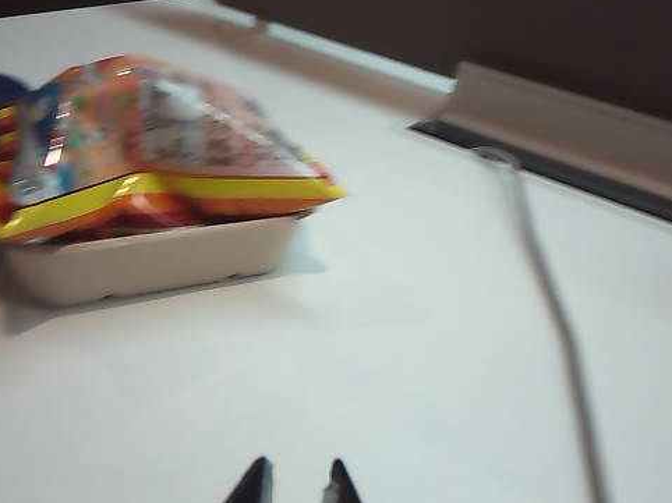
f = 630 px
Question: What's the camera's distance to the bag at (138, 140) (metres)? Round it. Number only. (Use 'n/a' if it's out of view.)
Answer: 0.33

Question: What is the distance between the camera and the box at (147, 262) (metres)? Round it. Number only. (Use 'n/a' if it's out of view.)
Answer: 0.35

